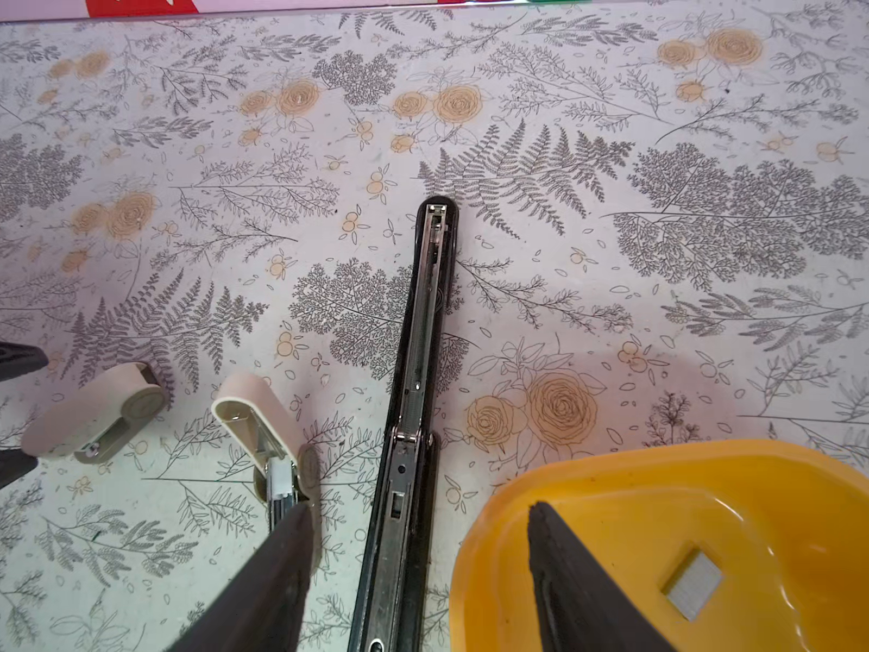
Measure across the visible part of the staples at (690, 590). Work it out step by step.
Actual size ≈ 2.6 cm
Edge pixels: (677, 608), (713, 562)
Size in pixels = sqrt((713 - 677)^2 + (608 - 562)^2) = 58 px
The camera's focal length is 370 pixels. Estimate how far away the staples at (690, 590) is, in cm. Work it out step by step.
Distance = focal length * actual size / size in pixels = 370 * 2.6 / 58 = 16.6 cm
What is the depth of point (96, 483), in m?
0.233
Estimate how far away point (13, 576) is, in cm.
22.0
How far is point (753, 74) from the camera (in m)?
0.273
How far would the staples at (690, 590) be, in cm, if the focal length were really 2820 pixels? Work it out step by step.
Distance = focal length * actual size / size in pixels = 2820 * 2.6 / 58 = 126.4 cm
